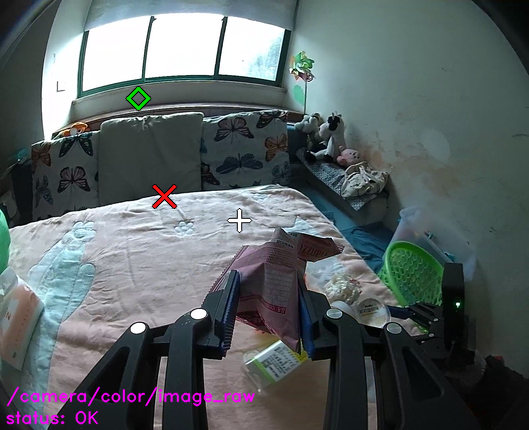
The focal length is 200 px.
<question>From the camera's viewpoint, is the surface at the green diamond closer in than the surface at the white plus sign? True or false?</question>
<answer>False</answer>
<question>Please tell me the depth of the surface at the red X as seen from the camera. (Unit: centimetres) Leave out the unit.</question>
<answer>45.8</answer>
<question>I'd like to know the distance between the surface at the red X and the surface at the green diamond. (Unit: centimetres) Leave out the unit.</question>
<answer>147.3</answer>
